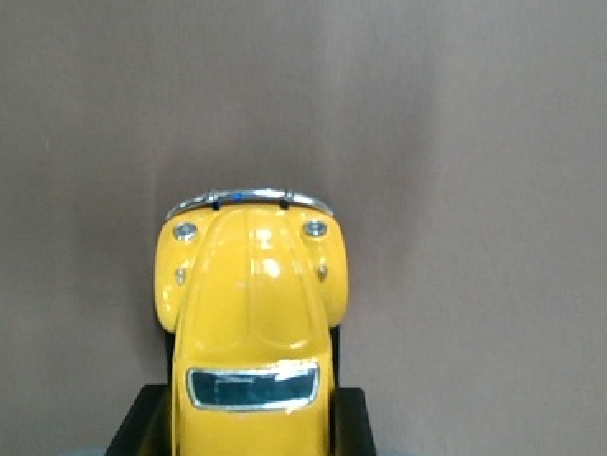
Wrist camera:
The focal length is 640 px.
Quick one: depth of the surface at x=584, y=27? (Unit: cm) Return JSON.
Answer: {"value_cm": 16.3}
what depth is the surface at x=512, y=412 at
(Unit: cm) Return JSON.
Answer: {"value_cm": 18.4}
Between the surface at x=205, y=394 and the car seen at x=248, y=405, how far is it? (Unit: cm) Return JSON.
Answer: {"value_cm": 1.0}
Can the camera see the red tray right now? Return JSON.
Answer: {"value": false}
